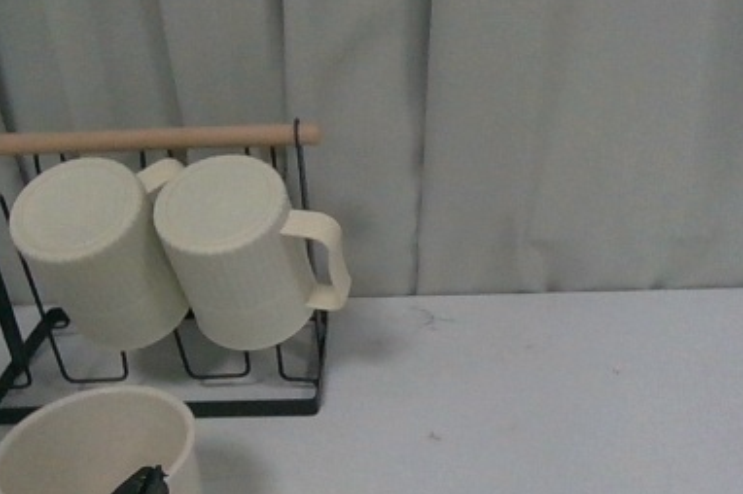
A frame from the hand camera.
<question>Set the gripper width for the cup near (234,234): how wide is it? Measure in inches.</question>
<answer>3.5 in.</answer>
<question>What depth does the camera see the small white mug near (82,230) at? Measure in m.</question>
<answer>0.420 m.</answer>
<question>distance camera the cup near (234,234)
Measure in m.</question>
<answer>0.419 m.</answer>
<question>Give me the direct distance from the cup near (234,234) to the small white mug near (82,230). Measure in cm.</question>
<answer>8.3 cm.</answer>
